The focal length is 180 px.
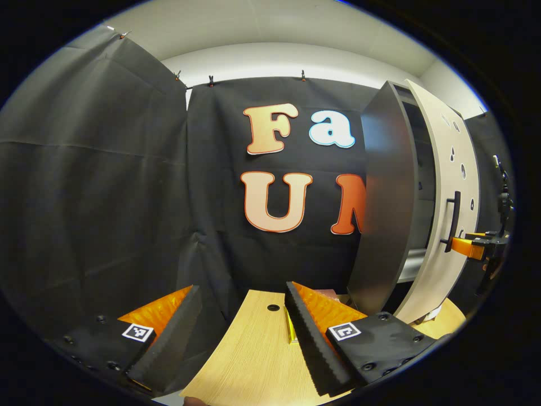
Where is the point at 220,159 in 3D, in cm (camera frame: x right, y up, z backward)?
(-24.3, 24.7, -83.8)

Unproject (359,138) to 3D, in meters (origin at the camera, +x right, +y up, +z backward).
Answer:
(0.448, 0.350, -0.754)

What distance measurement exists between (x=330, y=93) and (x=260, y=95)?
15.14 inches

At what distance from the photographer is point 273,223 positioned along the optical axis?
0.830 metres

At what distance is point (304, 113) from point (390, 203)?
2.096 ft

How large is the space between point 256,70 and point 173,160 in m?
0.806

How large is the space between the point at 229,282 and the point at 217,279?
8.7 centimetres

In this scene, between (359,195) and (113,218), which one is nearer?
(113,218)

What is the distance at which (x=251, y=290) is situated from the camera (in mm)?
838

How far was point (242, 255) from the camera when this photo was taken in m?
0.880

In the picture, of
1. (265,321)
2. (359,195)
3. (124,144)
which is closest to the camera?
(124,144)

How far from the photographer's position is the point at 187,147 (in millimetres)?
779

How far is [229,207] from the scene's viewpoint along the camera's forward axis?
2.833 feet

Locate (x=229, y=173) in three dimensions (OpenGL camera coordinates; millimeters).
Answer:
(-198, 164, -844)

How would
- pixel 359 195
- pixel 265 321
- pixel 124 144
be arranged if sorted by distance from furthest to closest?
pixel 359 195 → pixel 265 321 → pixel 124 144

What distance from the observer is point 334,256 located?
79.7cm

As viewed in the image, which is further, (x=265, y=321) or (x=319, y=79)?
(x=319, y=79)

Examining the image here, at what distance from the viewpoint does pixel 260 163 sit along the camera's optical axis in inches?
32.24

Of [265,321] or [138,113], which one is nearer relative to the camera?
[138,113]

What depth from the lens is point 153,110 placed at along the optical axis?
0.525 m

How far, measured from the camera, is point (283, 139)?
803 millimetres

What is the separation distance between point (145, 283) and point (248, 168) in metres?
0.709

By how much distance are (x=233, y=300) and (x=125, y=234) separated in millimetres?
795
